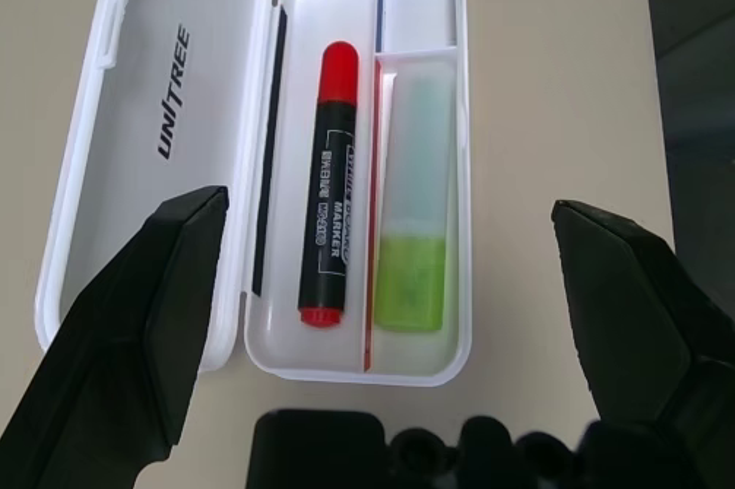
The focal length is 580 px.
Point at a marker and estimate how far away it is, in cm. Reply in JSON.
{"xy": [323, 280], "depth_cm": 22.0}
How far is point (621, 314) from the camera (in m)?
0.091
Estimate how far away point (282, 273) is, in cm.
23.6
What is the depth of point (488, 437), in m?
0.063
